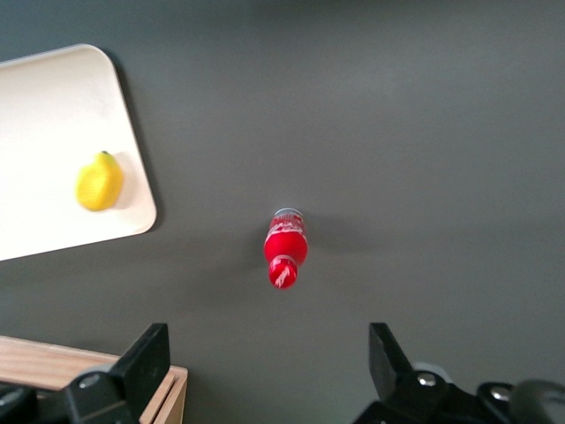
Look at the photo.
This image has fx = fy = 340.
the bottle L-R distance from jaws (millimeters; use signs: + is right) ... 8
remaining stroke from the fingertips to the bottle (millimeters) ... 199
